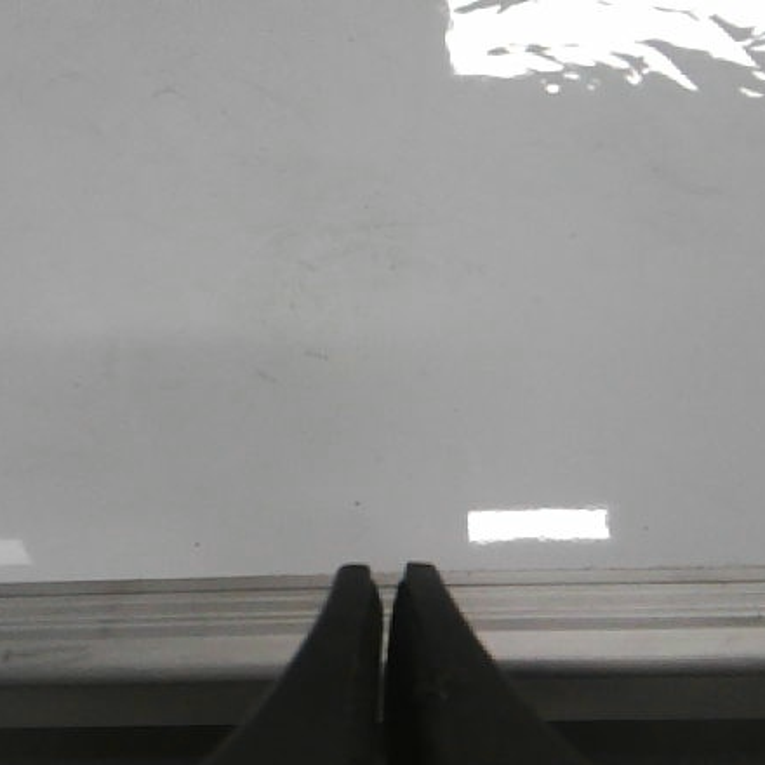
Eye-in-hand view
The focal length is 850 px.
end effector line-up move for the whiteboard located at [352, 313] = Left: 0.6 centimeters, up: 2.0 centimeters.
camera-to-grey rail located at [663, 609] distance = 17.9 centimeters.
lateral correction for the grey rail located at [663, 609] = Right.
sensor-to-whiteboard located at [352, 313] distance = 18.7 centimeters.
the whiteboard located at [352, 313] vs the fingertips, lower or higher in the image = Higher.
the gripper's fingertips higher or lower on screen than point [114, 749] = Higher.
